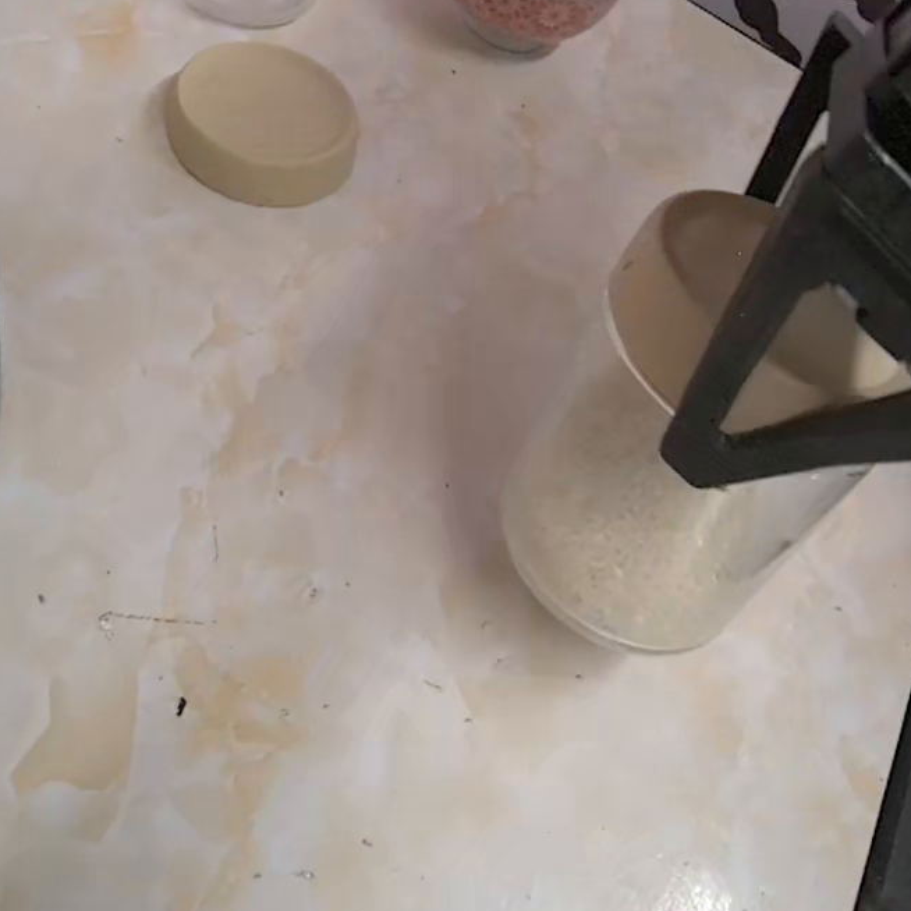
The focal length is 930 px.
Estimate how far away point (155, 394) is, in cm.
32.3
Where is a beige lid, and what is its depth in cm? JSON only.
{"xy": [262, 117], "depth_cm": 38.9}
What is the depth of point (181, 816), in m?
0.254
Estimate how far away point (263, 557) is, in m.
0.301
